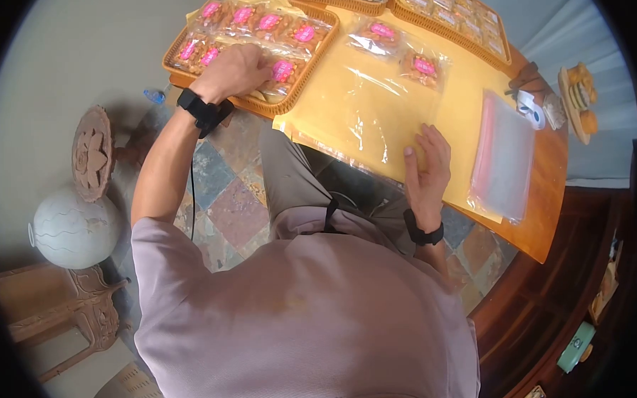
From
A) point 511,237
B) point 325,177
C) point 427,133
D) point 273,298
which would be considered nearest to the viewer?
point 273,298

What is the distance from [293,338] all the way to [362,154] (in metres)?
0.306

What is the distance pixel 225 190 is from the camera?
1133 millimetres

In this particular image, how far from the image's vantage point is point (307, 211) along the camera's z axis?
21.16 inches

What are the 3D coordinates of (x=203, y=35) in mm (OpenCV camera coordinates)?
(-253, -357, 330)

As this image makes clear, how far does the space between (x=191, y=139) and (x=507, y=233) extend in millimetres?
647

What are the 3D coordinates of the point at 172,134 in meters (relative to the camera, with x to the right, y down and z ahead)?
(-0.177, -0.077, 0.214)

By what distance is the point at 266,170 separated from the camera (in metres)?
0.604

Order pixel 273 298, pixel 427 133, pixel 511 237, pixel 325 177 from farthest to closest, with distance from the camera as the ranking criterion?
pixel 325 177 > pixel 511 237 > pixel 427 133 > pixel 273 298

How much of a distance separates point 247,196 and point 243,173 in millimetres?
124

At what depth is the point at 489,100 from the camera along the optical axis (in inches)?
13.74

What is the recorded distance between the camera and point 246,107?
0.373 meters

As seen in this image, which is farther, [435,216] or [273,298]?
[435,216]

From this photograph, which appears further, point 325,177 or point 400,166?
point 325,177

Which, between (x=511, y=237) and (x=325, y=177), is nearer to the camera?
(x=511, y=237)

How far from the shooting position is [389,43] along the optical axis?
321mm

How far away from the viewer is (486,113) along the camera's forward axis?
34.9 cm

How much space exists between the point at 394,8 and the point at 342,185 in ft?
2.872

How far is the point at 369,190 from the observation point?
1094 millimetres

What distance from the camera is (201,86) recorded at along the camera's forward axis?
21.0cm

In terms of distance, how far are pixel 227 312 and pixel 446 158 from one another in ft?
1.255

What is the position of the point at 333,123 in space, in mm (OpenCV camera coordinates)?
(27, -134, 370)

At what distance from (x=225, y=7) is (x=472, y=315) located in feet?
6.572
